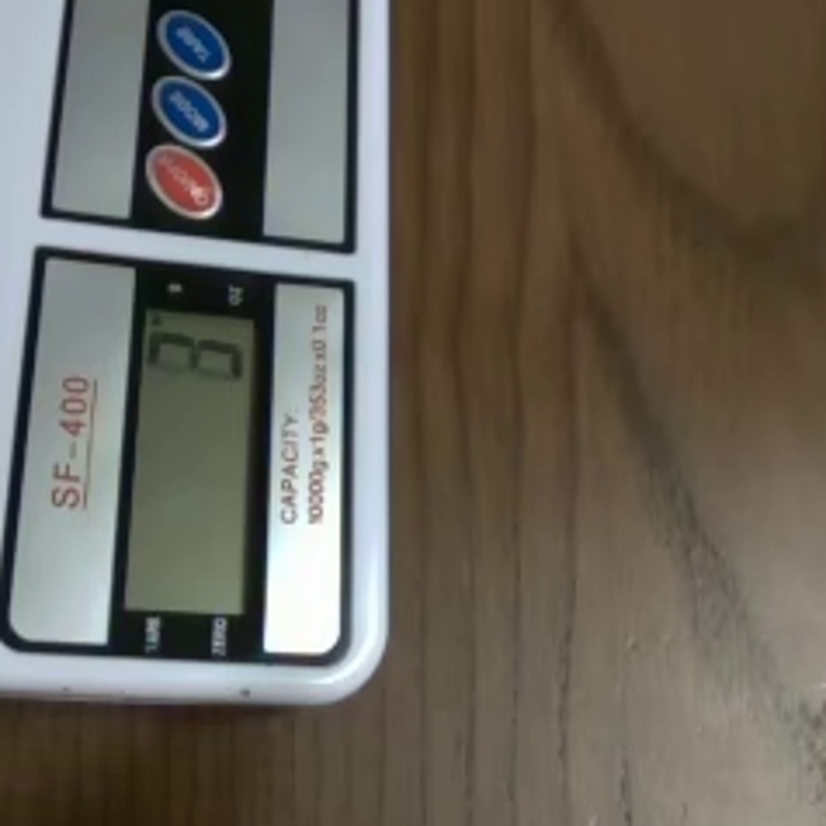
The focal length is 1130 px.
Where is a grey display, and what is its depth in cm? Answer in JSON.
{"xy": [196, 345], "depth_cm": 19.3}
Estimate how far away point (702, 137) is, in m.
0.240
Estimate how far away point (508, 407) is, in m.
0.216
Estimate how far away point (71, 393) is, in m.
0.186
